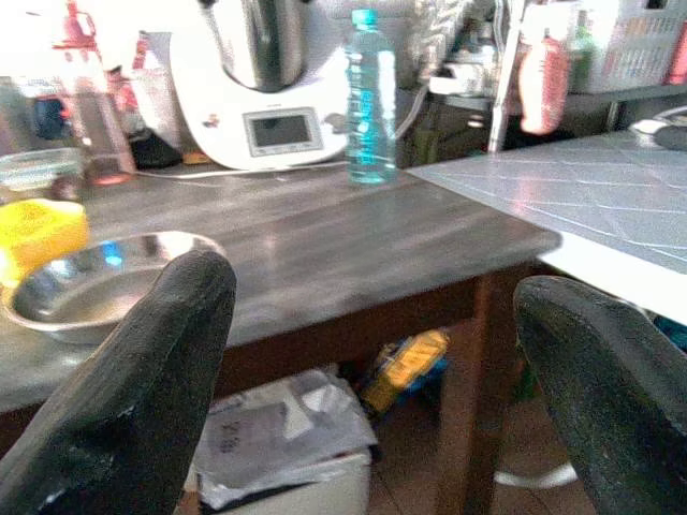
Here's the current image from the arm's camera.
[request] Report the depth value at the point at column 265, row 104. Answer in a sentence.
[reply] The point at column 265, row 104 sits about 0.728 metres away.
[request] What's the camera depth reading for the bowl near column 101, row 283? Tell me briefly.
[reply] Close to 0.369 metres.
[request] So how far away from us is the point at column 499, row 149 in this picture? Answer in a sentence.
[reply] It's 0.803 metres away.
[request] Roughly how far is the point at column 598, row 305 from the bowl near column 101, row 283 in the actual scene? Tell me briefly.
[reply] Roughly 0.387 metres in a straight line.
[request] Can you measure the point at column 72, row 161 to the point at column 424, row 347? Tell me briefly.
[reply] Close to 0.667 metres.
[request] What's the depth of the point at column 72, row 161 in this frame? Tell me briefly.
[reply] Maybe 0.626 metres.
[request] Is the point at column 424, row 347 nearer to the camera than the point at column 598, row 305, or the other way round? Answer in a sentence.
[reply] I'd say the point at column 598, row 305.
